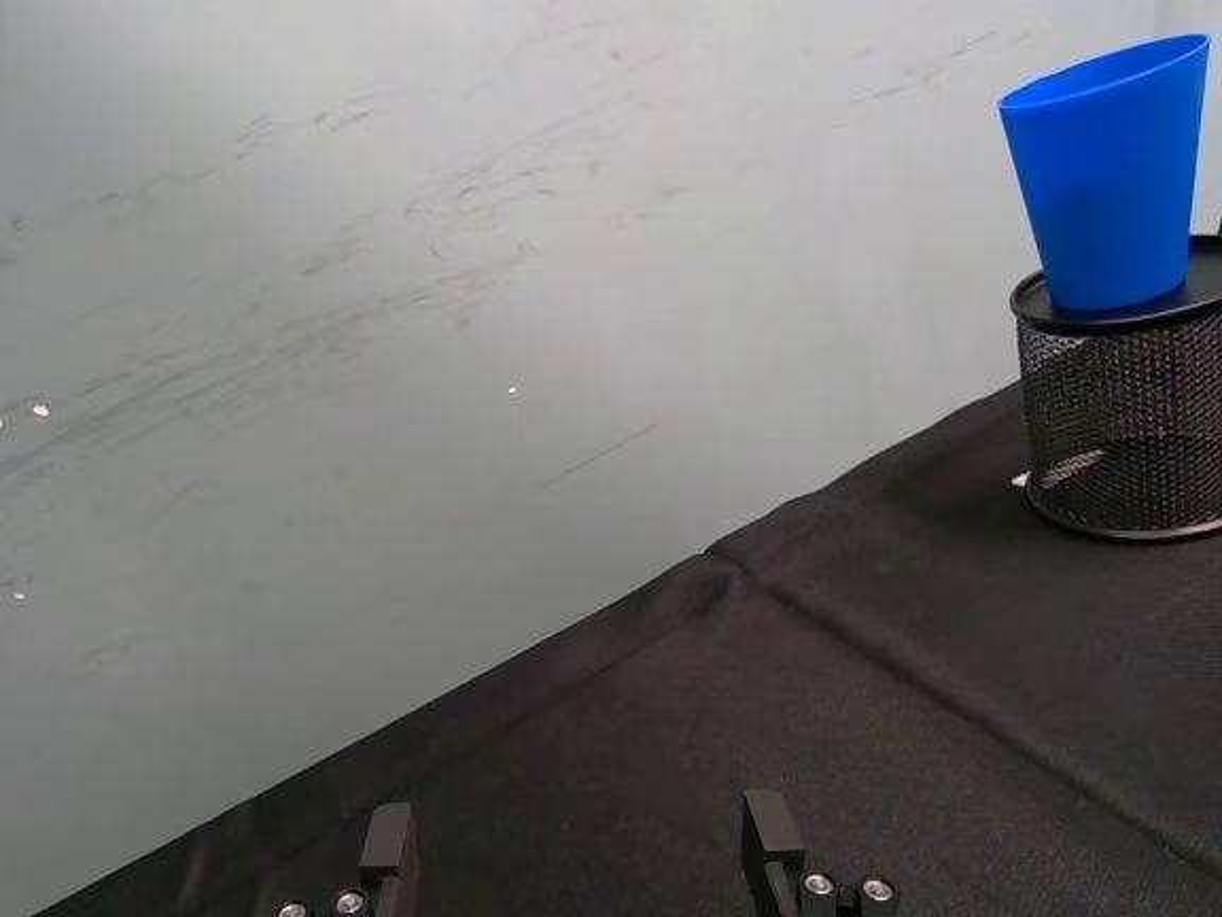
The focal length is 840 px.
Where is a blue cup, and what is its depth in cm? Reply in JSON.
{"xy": [1102, 132], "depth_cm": 28.0}
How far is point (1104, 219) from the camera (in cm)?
29.6
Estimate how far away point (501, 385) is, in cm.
70.0
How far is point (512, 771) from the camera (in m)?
0.359
